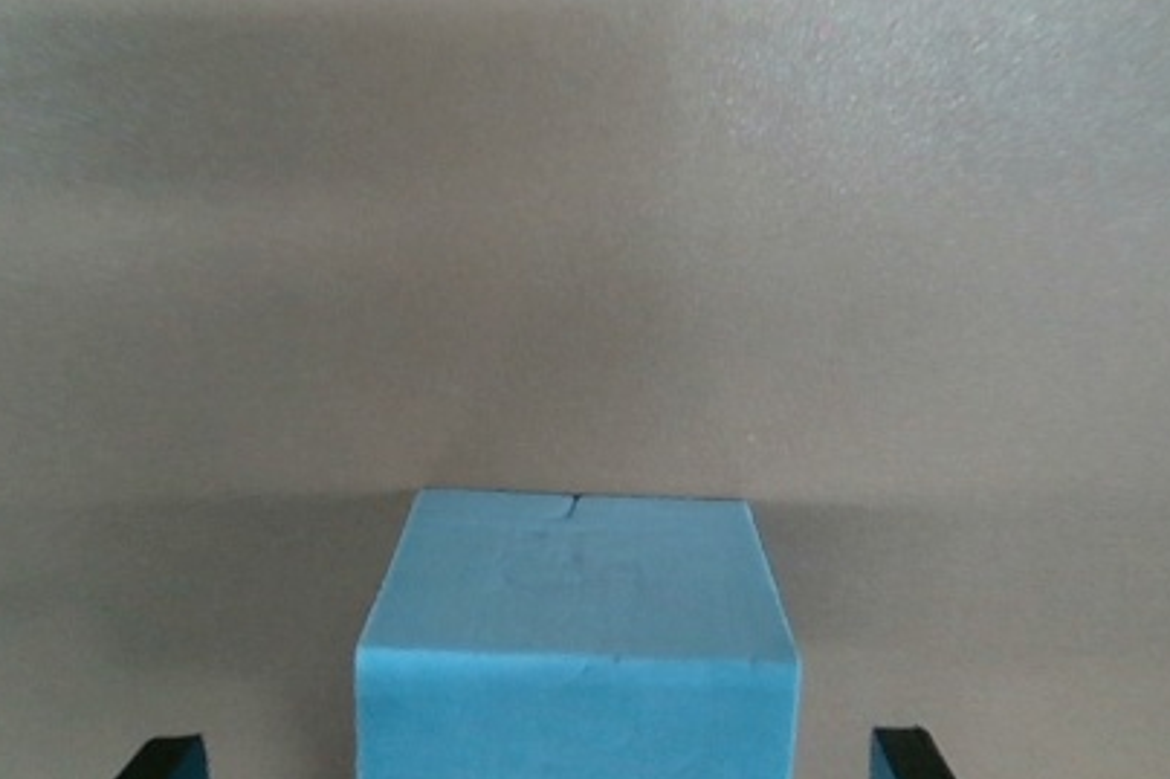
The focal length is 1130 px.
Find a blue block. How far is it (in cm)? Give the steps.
Position in the image: (580, 670)
Endpoints: (360, 748), (789, 760)
Apparent span = √((789 - 360)² + (760 - 748)²) = 429 px
Real span ≈ 5.9 cm
Depth = focal length · real span / apparent span = 1130 · 5.9 / 429 = 15.5 cm
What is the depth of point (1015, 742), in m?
0.217
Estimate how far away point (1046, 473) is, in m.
0.203
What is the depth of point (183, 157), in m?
0.187
